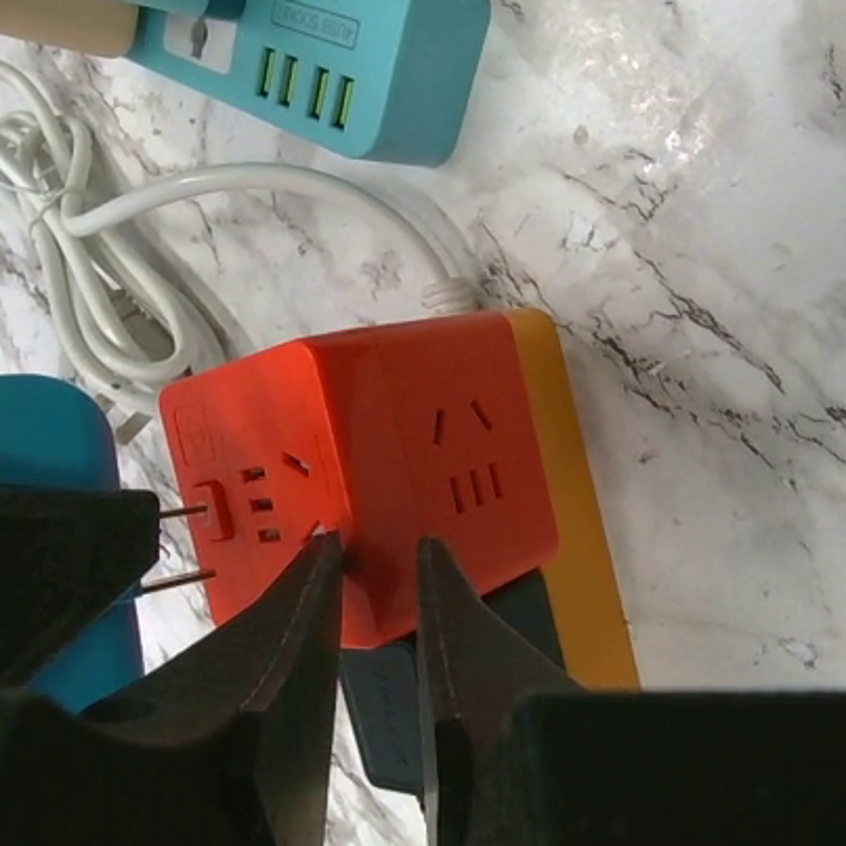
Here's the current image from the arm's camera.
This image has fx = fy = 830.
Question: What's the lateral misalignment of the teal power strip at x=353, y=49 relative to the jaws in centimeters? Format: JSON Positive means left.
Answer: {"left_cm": 0.9}

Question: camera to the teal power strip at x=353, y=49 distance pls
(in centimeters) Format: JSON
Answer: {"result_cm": 20.3}

